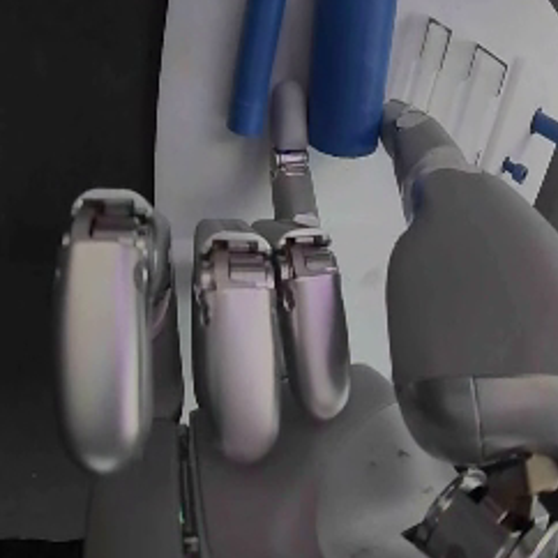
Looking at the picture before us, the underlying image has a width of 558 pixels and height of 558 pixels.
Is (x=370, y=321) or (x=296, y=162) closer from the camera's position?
(x=296, y=162)

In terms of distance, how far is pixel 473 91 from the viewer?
0.439 feet

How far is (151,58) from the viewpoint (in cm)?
10.2

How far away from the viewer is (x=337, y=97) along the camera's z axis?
0.11 meters

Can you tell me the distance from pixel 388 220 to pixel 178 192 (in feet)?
0.42

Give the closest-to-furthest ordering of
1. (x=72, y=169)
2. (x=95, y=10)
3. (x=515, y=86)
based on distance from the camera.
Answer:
(x=95, y=10)
(x=72, y=169)
(x=515, y=86)

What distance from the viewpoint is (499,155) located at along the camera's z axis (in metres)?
0.19

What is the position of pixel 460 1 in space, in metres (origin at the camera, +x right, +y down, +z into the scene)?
(0.098, -0.122, 0.119)

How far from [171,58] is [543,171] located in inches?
14.15

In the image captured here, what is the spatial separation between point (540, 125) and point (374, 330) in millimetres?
200

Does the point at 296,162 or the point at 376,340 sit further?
the point at 376,340

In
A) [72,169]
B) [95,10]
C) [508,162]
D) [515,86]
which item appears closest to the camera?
[95,10]

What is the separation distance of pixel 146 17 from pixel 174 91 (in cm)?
2.5

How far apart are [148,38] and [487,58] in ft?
0.56

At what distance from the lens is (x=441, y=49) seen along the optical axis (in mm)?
120

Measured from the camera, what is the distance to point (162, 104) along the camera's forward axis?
0.358 feet

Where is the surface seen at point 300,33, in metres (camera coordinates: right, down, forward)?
(0.006, -0.081, 0.111)

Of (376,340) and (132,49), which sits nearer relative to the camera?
(132,49)

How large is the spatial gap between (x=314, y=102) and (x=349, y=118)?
1.6 centimetres

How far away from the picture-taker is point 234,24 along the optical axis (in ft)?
0.33

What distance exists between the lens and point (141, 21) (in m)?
0.09

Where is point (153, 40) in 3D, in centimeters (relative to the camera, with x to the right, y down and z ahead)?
(-5.2, -6.8, 9.9)

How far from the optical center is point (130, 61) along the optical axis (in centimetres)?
10.1
